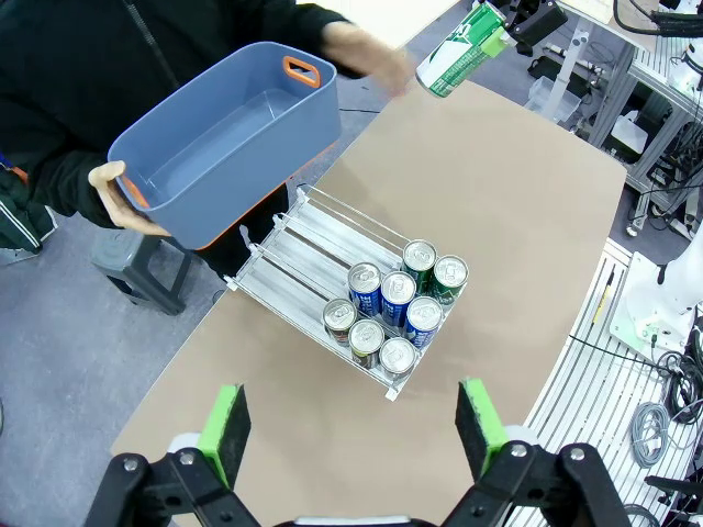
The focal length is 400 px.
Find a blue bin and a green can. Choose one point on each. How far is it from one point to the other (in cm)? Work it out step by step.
Blue bin: pixel (233, 134), depth ~ 55.9 cm
Green can: pixel (450, 275), depth ~ 57.5 cm
Gap across the image ~ 39.0 cm
Depth gap = 57.5 - 55.9 = 1.6 cm
Total distance = sqrt(gap across the image**2 + depth gap**2) = sqrt(39.0**2 + 1.6**2) = 39.0 cm
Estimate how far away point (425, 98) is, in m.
0.901
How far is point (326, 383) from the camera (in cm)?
66.2
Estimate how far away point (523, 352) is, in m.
0.659
